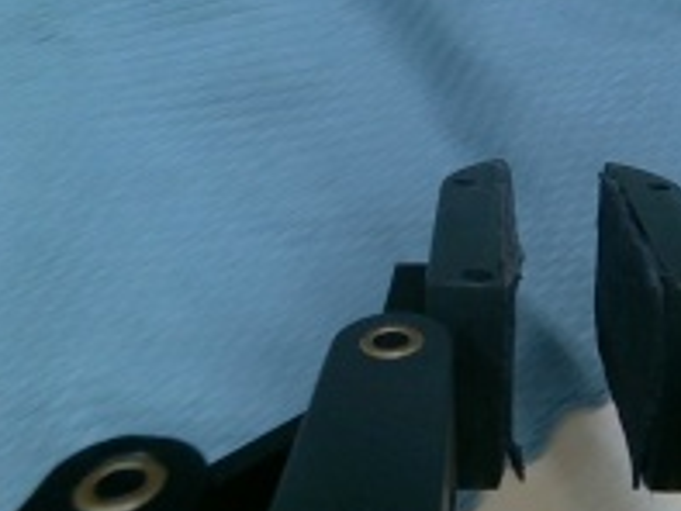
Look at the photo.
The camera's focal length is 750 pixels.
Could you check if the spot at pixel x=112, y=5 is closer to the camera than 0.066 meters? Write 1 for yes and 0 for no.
0
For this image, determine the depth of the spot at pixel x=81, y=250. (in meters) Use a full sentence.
Measured from the camera, the spot at pixel x=81, y=250 is 0.14 meters away.
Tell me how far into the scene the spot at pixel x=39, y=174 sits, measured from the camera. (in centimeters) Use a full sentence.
The camera is separated from the spot at pixel x=39, y=174 by 15 centimeters.
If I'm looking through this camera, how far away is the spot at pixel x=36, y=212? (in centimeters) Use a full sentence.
Looking through the camera, the spot at pixel x=36, y=212 is about 14 centimeters away.
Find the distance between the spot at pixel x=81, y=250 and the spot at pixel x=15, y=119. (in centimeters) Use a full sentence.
The Euclidean distance from the spot at pixel x=81, y=250 to the spot at pixel x=15, y=119 measures 3 centimeters.
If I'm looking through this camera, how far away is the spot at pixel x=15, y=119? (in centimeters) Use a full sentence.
From where the picture was taken, the spot at pixel x=15, y=119 is about 15 centimeters away.
